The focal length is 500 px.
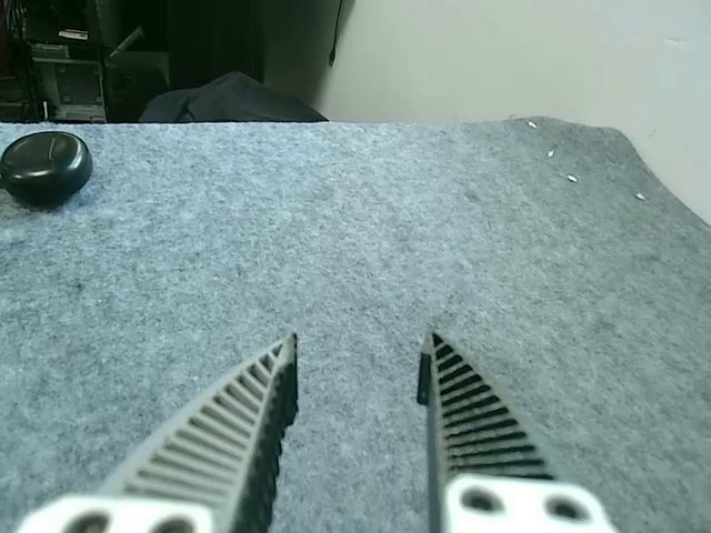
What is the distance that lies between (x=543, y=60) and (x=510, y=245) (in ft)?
1.464

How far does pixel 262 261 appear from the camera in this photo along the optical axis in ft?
0.917

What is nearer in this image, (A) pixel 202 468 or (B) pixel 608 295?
(A) pixel 202 468

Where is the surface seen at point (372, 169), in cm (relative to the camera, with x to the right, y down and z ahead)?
(1.3, -7.0, 34.2)

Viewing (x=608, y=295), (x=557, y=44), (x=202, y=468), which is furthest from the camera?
(x=557, y=44)

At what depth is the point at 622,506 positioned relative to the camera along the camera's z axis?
0.697 feet

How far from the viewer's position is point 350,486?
0.199 m

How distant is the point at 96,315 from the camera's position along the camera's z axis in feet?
0.789

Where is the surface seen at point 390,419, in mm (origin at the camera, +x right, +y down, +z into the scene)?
(16, 65, 221)

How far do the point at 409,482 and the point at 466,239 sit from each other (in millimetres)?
150

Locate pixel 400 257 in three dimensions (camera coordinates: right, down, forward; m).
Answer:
(0.027, -0.008, 0.289)

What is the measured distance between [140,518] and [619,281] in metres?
0.300

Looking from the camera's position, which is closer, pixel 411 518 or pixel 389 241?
pixel 411 518

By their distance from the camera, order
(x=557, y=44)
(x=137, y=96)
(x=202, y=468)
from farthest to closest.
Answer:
(x=137, y=96), (x=557, y=44), (x=202, y=468)

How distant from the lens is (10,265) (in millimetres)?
251

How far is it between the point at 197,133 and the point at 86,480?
0.227 meters

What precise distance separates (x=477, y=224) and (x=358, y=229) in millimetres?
74

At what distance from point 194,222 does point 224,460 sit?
0.731 ft

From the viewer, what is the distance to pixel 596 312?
28.1 cm

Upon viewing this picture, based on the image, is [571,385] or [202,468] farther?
[571,385]

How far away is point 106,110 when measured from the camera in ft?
4.025

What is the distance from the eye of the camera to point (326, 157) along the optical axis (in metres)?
0.346

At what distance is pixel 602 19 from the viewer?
571 mm
